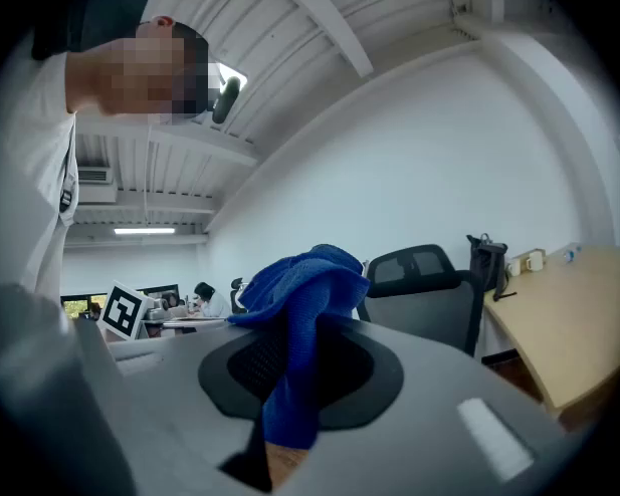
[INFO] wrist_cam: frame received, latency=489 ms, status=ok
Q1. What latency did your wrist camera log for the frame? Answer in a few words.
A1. 489 ms

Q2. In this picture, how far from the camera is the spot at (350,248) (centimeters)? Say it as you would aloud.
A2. One hundred eighteen centimetres.

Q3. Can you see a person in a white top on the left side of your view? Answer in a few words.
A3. Yes, there is one.

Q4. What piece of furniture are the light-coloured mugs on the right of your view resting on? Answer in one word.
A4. Table

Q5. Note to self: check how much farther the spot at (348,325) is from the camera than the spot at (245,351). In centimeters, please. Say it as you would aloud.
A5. Two centimetres.

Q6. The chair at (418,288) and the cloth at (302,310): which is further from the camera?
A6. The chair.

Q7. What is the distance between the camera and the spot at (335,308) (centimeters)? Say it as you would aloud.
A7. Eleven centimetres.

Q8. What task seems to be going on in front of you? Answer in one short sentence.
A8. A blue cloth is being handled.

